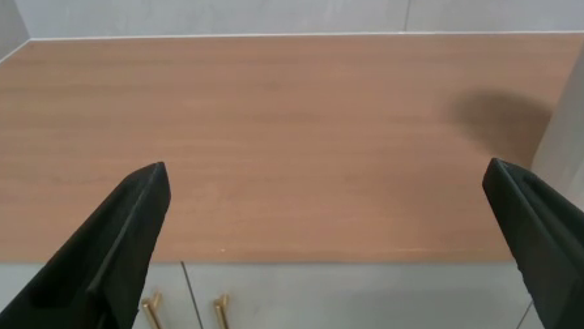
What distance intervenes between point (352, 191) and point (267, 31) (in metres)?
0.53

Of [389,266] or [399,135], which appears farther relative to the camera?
[399,135]

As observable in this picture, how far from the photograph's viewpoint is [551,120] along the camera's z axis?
0.48 metres

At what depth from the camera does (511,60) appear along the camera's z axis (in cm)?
79.7

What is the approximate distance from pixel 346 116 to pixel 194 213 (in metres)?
0.28

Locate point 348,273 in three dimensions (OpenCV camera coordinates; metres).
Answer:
(0.058, 0.112, 0.429)

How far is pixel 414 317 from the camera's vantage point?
505 mm

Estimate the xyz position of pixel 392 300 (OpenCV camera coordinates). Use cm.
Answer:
(11.6, 15.7, 47.5)

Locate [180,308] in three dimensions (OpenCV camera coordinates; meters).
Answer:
(-0.129, 0.169, 0.486)

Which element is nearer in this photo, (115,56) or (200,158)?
(200,158)

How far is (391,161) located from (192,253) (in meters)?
0.28

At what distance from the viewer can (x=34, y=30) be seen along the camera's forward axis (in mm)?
910

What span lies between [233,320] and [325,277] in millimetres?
146

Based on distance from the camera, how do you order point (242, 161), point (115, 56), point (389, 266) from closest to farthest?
point (389, 266) < point (242, 161) < point (115, 56)

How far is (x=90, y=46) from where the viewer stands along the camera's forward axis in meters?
0.88

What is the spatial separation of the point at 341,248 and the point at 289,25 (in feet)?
2.00

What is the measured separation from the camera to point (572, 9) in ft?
2.91

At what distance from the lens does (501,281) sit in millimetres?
450

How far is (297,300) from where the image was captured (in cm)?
47.2

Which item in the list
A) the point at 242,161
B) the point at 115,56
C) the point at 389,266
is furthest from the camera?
the point at 115,56

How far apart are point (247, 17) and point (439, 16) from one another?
39.8cm

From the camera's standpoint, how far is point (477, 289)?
1.513ft
